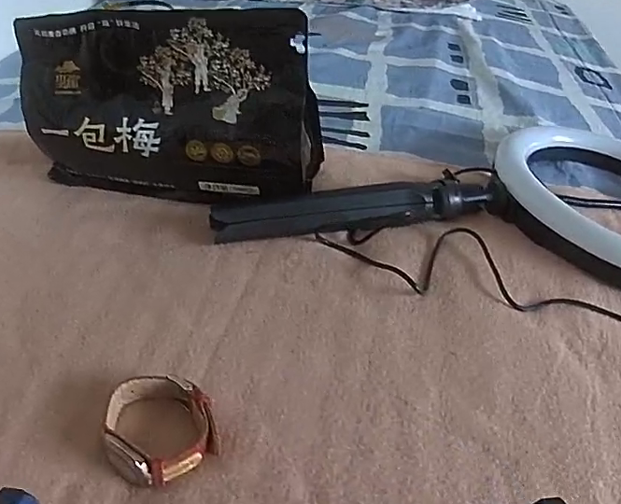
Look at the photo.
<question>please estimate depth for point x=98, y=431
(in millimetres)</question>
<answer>277 mm</answer>
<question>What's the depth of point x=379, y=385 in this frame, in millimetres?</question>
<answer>314 mm</answer>
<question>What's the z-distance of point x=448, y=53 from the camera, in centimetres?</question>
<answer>81.9 cm</answer>
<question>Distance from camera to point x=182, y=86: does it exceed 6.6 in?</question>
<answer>yes</answer>
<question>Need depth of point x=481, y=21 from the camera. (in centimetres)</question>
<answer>100.5 cm</answer>
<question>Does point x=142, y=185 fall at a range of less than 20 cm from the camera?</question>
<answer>no</answer>
